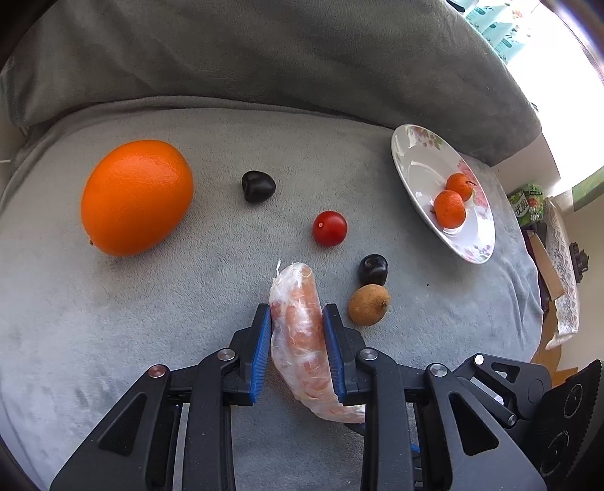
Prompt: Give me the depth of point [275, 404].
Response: Close to 4.7 in.

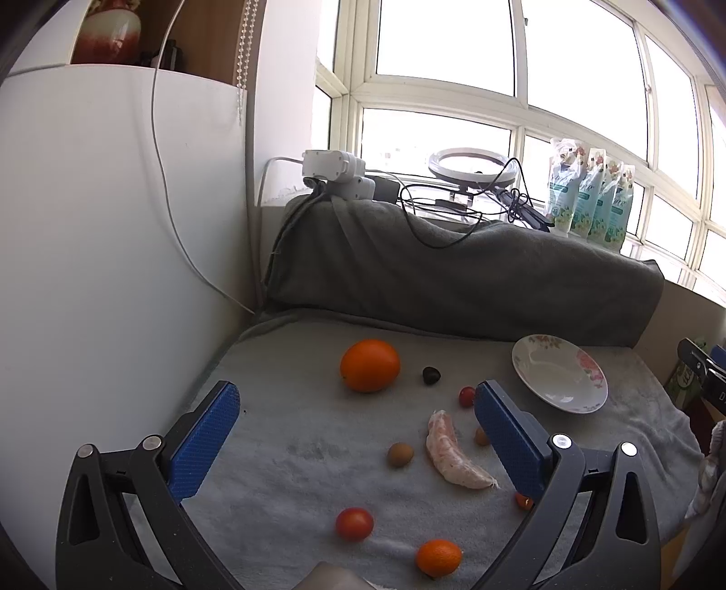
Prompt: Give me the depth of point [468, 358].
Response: Close to 15.8 in.

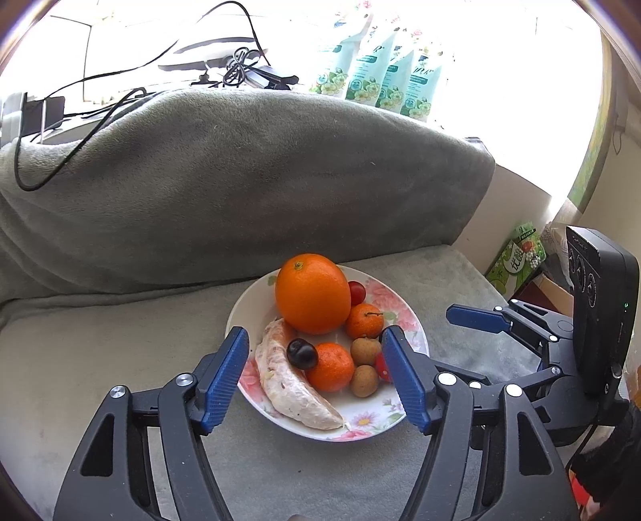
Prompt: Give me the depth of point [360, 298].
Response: Close to 9.4 in.

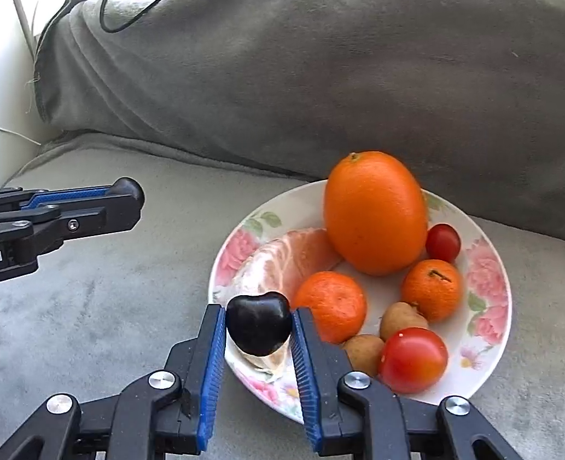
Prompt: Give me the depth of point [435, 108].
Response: Close to 8.1 in.

